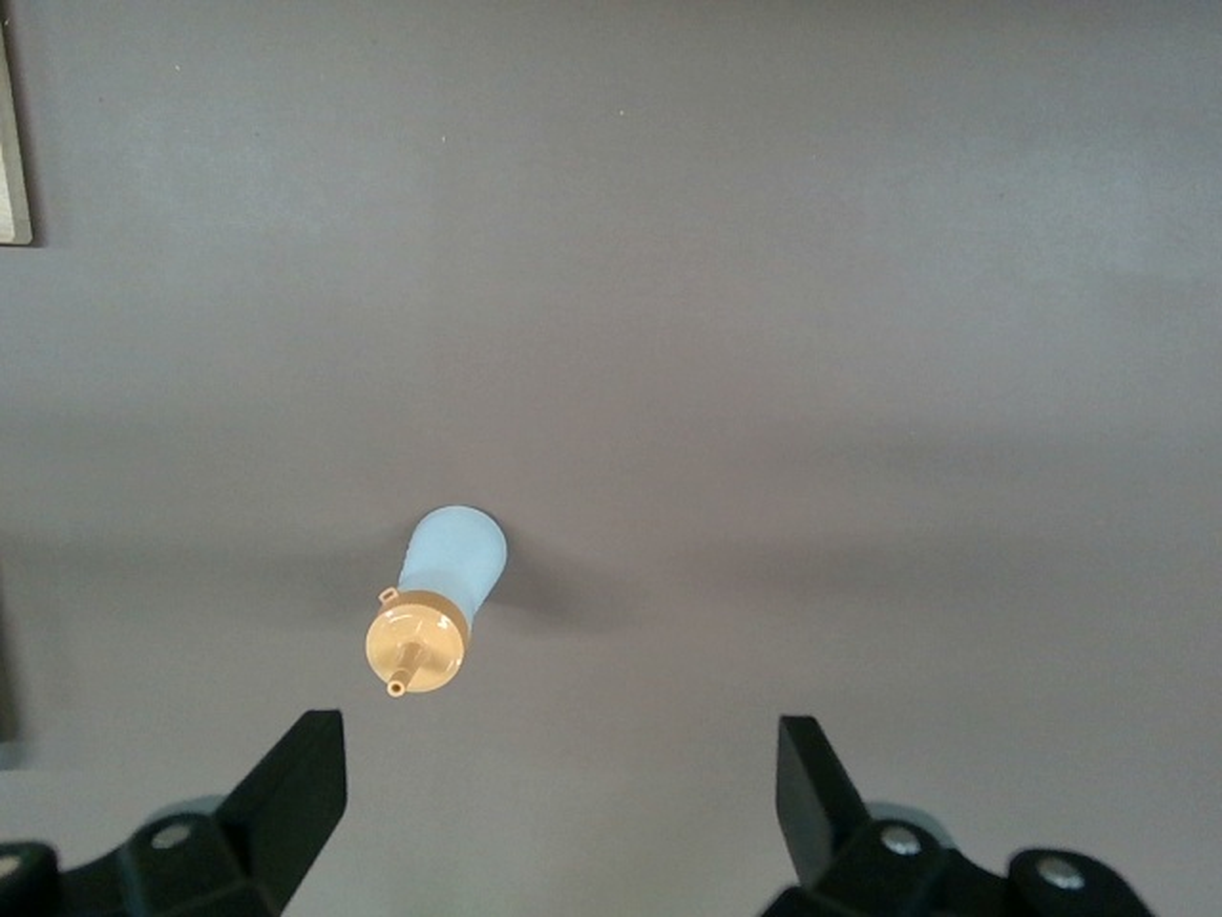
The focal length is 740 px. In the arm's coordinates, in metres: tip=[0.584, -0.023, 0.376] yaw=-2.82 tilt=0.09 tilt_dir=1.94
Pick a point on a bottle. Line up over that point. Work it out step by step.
Bottle: pixel (440, 602)
Spot straight below the gripper: (592, 438)
Gap right in the picture ≈ -0.083 m
Gap up in the picture ≈ -0.064 m
Picture right, in the arm's axes = (cos(yaw), sin(yaw)) = (cos(-2.82), sin(-2.82)) = (-0.949, -0.316)
Picture up, in the arm's axes = (-sin(yaw), cos(yaw)) = (0.316, -0.949)
Move = gap right · picture right + gap up · picture up = -0.083 · (-0.949, -0.316) + (-0.064) · (0.316, -0.949) = (0.059, 0.087) m
Goal = tip + move = (0.584, -0.023) + (0.059, 0.087) = (0.643, 0.064) m
Distance to move = √(0.059² + 0.087²) = 0.105 m
Lined up before the move (within 0.02 m)? 0.105 ≥ 0.02, so no
